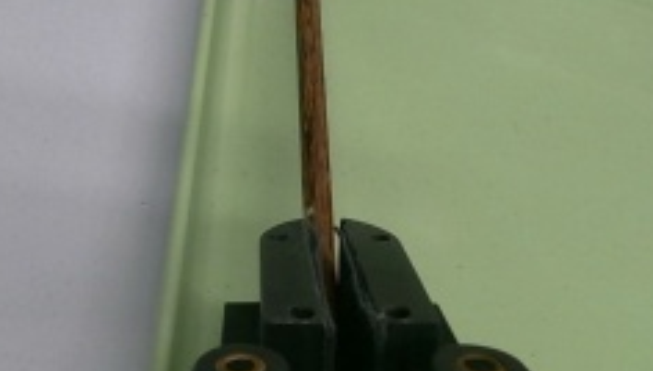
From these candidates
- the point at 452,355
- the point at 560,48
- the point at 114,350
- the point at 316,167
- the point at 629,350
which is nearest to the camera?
the point at 452,355

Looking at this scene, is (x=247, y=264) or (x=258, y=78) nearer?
(x=247, y=264)

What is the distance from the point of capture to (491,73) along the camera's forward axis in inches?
7.78

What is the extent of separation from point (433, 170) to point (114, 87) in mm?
83

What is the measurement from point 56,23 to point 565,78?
6.26 inches

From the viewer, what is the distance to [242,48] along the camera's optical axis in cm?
16.3

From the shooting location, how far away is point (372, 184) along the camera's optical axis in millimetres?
151

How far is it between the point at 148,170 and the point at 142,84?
2.6 centimetres

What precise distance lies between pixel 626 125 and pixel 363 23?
0.305 feet

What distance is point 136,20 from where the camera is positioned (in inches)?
6.19

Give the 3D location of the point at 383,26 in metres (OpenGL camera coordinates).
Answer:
(0.017, 0.048, -0.192)

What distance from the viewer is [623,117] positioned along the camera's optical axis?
0.689 feet

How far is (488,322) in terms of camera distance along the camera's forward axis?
0.139 meters

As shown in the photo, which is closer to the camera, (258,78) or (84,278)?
(84,278)

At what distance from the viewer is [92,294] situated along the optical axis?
0.358ft

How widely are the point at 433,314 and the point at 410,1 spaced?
0.488 feet

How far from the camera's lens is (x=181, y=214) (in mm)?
111

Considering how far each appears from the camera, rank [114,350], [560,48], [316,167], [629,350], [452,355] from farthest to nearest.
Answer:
[560,48] → [629,350] → [316,167] → [114,350] → [452,355]

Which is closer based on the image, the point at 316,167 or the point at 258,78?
the point at 316,167

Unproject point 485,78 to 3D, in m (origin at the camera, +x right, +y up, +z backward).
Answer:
(0.048, 0.032, -0.194)

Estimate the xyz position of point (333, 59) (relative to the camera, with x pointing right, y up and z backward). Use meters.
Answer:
(0.001, 0.035, -0.173)

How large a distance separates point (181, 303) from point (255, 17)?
0.092m

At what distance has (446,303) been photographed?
138 millimetres
